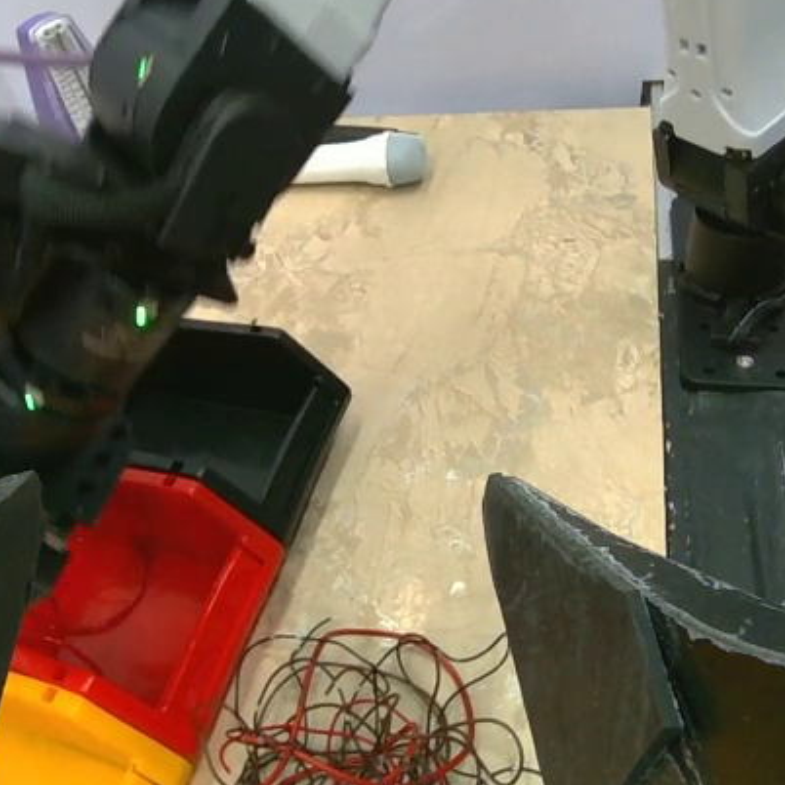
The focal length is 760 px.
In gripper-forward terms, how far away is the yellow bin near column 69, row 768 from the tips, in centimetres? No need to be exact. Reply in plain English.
Moving straight along its axis, the tool tip reaches the level of the yellow bin near column 69, row 768 after 3 centimetres.

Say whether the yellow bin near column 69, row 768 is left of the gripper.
Yes

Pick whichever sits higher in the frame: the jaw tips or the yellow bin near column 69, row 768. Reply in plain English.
In the frame, the jaw tips appear higher than the yellow bin near column 69, row 768.

